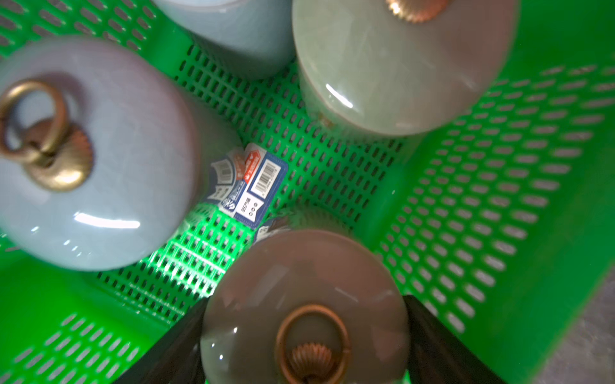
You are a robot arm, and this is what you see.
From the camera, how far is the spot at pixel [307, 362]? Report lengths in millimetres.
65 mm
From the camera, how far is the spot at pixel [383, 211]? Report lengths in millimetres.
166 mm
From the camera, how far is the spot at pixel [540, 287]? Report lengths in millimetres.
77 mm
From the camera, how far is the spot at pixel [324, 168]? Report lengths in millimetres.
165 mm
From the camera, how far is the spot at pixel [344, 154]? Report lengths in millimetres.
167 mm
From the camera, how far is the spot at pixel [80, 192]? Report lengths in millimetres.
71 mm
